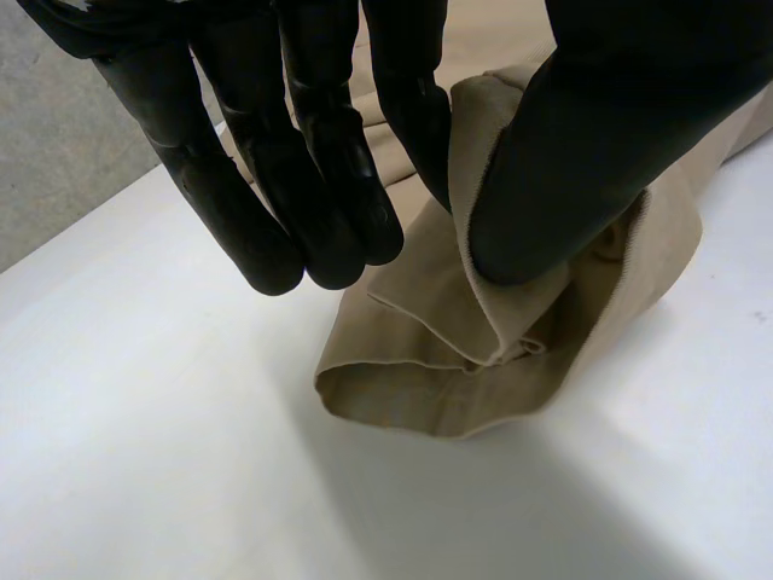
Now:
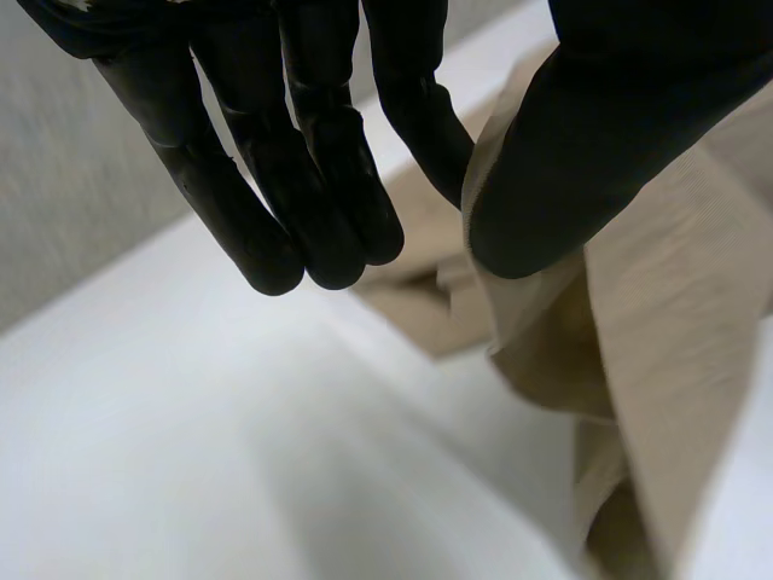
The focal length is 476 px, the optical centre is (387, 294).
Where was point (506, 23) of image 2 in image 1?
out of view
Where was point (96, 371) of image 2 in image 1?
[87, 291]
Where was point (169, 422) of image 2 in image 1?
[150, 342]
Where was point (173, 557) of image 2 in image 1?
[130, 498]
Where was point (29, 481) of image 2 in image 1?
[3, 406]
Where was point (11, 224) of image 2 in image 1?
[10, 139]
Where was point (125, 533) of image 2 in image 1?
[84, 466]
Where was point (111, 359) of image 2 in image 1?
[104, 278]
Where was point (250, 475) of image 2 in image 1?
[230, 401]
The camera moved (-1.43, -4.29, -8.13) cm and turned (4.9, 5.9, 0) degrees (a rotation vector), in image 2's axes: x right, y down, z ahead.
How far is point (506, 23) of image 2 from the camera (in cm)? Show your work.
Match in image 1: out of view, so can't triangulate
Depth ≈ 80.4 cm
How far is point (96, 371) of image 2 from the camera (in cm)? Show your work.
Match in image 1: (87, 291)
Lens distortion: small
Corrected for the turn = (87, 291) rotated by (-4.9, -5.9, 0) degrees = (12, 333)
Shift in x = 12 - 96 = -84 px
Pixels from centre = 12 - 387 = -375 px
Depth = (focal length * move right - pixels from centre * move ahead) / shift = (476 * (-1.43) - (-375) * (-8.13)) / (-84) = (-680.68 - 3048.75) / (-84) = -3729.43 / (-84) = 44.4 cm
